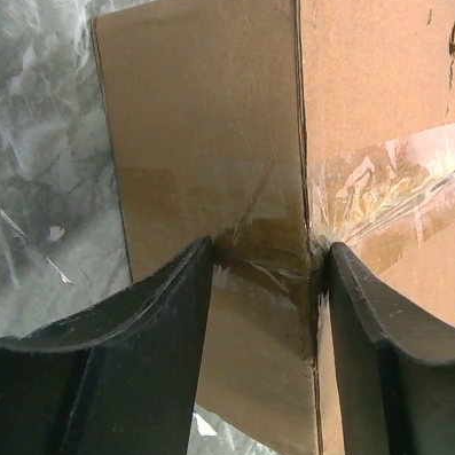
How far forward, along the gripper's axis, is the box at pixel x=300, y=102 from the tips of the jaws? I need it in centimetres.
Estimated 1.3 centimetres.
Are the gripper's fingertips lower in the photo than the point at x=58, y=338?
No.
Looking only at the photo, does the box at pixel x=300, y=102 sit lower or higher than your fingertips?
The box at pixel x=300, y=102 is higher in the photo.
